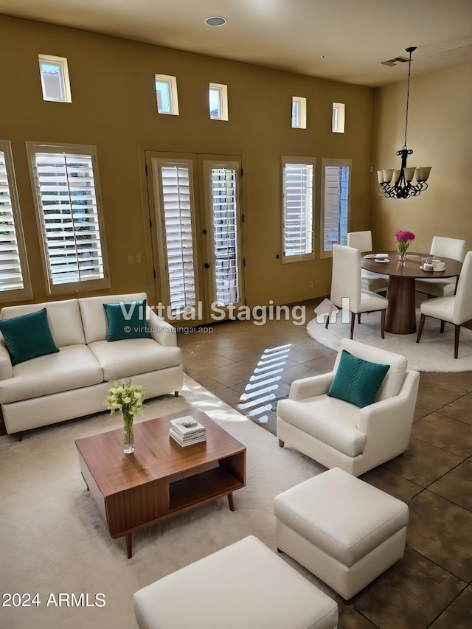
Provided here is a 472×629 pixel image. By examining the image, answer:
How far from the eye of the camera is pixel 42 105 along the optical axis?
4867 millimetres

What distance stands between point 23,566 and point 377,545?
1.88 meters

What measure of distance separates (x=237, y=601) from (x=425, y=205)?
7.20 m

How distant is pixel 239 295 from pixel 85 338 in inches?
114

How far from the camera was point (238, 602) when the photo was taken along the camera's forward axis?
1702 mm

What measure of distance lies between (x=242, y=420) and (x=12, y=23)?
15.1 feet

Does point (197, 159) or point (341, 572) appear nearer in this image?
point (341, 572)

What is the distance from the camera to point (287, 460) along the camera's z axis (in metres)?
3.31

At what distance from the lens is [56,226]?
16.6 ft

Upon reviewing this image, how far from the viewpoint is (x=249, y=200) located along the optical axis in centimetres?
677

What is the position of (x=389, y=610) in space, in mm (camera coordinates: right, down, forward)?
(725, 1398, 2104)

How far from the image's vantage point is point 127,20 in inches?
185

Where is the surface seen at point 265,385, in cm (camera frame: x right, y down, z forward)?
(30, 73, 462)

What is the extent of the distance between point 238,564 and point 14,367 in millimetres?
2892

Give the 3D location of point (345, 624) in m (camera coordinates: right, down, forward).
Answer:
(0.50, 1.42, 2.04)

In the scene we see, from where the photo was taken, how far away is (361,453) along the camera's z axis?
9.53 ft

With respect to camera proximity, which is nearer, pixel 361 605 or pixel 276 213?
pixel 361 605

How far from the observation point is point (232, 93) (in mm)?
6270

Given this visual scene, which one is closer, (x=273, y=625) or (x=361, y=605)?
(x=273, y=625)

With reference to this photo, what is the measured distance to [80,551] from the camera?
8.25 ft

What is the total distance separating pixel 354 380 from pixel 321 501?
1.14m

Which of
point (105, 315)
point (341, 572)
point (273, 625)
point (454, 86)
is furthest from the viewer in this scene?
point (454, 86)

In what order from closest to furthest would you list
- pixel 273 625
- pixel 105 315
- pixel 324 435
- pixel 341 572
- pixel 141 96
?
1. pixel 273 625
2. pixel 341 572
3. pixel 324 435
4. pixel 105 315
5. pixel 141 96
